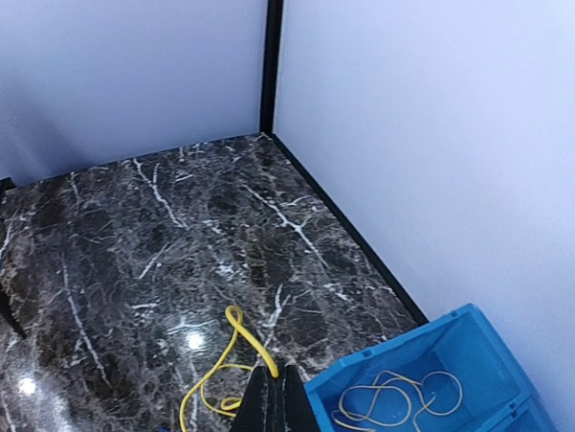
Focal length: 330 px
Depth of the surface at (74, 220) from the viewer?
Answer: About 55.6 cm.
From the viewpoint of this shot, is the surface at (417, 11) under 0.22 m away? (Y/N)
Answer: N.
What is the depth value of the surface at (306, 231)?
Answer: About 60.8 cm.
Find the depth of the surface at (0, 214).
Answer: About 53.5 cm.
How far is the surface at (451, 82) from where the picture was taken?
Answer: About 36.6 cm.
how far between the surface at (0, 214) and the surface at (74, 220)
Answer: About 21.7 cm.
